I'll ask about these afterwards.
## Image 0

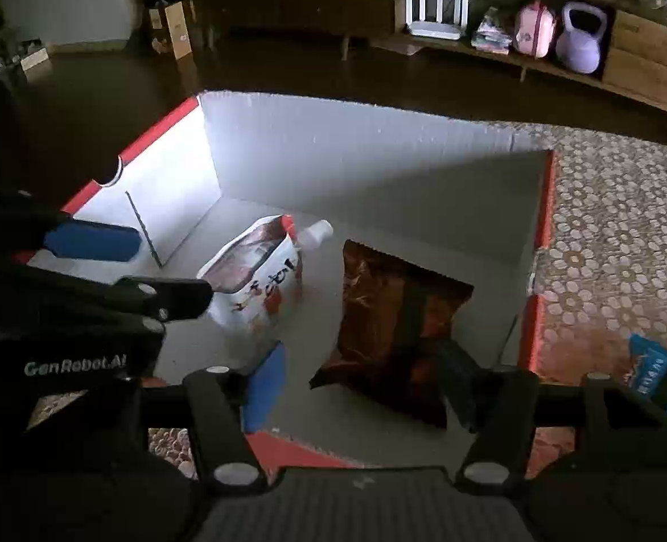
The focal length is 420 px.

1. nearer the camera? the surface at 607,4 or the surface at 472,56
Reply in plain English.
The surface at 607,4 is in front.
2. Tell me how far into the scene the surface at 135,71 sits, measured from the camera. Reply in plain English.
2075 millimetres or so.
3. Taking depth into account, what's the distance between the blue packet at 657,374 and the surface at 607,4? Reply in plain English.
The distance is about 1480 millimetres.
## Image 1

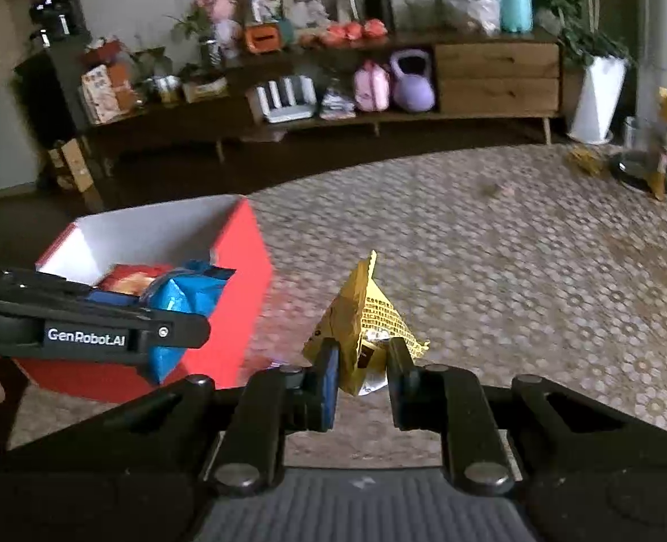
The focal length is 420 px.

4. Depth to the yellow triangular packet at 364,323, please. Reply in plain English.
Estimated at 140 millimetres.
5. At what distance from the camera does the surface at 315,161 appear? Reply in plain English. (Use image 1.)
1871 millimetres from the camera.
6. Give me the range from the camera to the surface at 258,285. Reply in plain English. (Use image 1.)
473 millimetres from the camera.
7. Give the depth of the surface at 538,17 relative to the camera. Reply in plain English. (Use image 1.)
Maybe 1439 millimetres.
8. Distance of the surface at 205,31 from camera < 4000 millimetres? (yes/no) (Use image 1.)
yes
